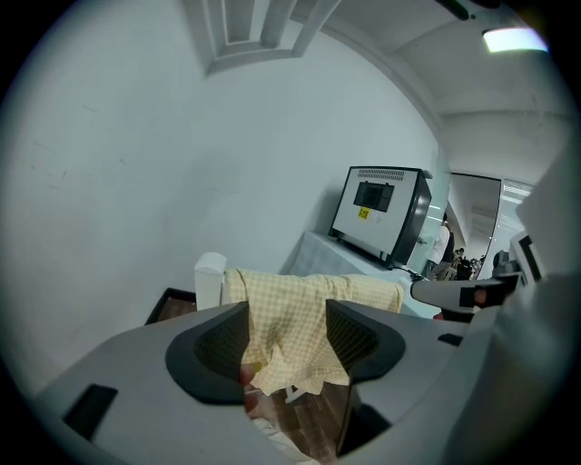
how far away is the surface at (320, 296) from the camera in this shot
A: 0.276 m
B: 0.071 m
C: 0.140 m
C
Please determine how far apart the surface at (404, 214) and the surface at (406, 203) are.
A: 0.049 m
B: 0.025 m
C: 0.096 m
D: 0.188 m
A
How far away does the surface at (404, 214) sit from the point where this was shot?
A: 0.490 m
B: 0.285 m
A
